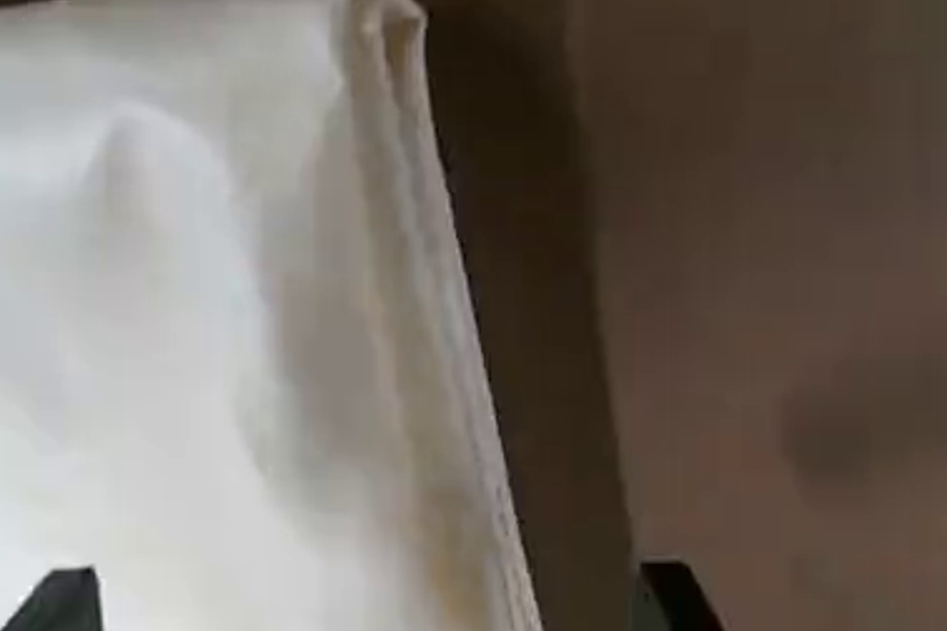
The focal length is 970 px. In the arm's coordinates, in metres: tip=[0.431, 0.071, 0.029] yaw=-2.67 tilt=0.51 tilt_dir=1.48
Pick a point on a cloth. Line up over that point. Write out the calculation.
Cloth: pixel (18, 294)
Where the gripper would land: (400, 523)
Offset right in the image ≈ -0.073 m
Offset up in the image ≈ 0.031 m
Image right, in the arm's axes = (cos(yaw), sin(yaw)) = (cos(-2.67), sin(-2.67)) = (-0.891, -0.454)
Image up, in the arm's axes = (-sin(yaw), cos(yaw)) = (0.454, -0.891)
Move = offset right · image right + offset up · image up = -0.073 · (-0.891, -0.454) + 0.031 · (0.454, -0.891) = (0.079, 0.006) m
Target = tip + move = (0.431, 0.071) + (0.079, 0.006) = (0.510, 0.077) m
Distance to move = √(0.079² + 0.006²) = 0.079 m
Lined up to begin with (within 0.02 m)? 0.079 ≥ 0.02, so no
